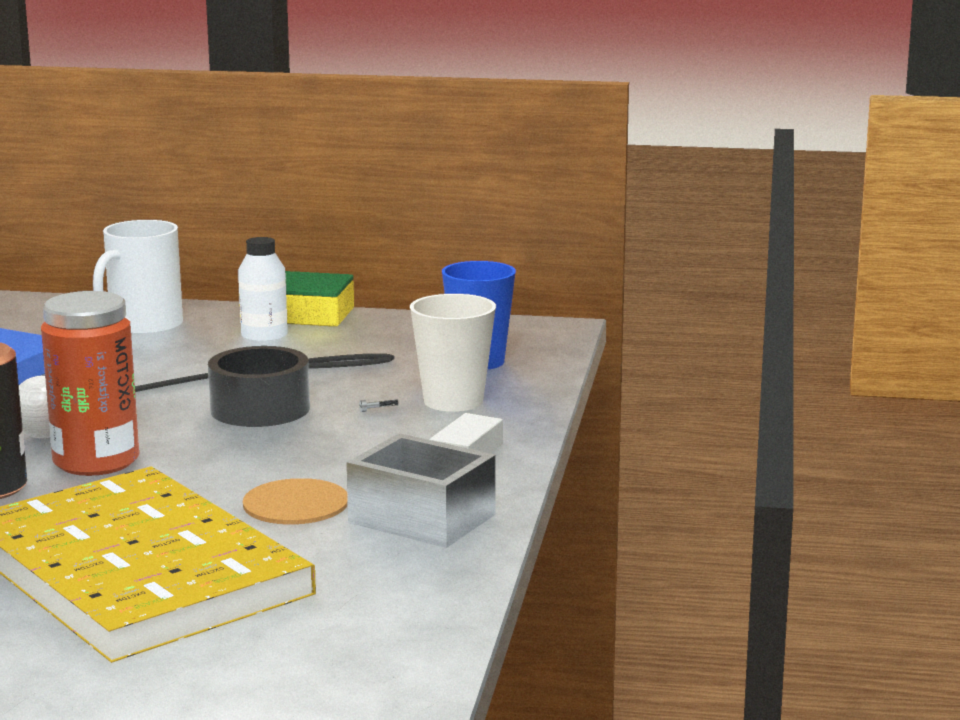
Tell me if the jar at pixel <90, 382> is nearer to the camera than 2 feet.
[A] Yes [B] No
B
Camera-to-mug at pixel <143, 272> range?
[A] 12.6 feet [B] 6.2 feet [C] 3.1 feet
B
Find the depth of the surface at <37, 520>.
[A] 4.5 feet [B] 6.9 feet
A
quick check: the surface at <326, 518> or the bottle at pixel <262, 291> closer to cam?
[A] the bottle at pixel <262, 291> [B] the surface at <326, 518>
B
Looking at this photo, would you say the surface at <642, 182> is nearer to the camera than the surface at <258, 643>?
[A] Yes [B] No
B
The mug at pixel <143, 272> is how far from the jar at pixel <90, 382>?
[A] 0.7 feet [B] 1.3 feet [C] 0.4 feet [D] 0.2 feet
B
